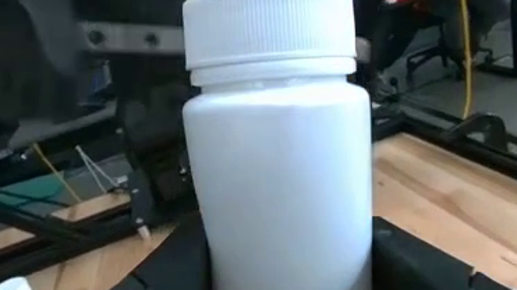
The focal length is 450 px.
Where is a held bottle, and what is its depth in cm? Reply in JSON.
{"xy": [278, 183], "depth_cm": 8.2}
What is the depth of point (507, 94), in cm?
313.2
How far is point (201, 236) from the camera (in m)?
0.092
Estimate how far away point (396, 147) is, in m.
0.669
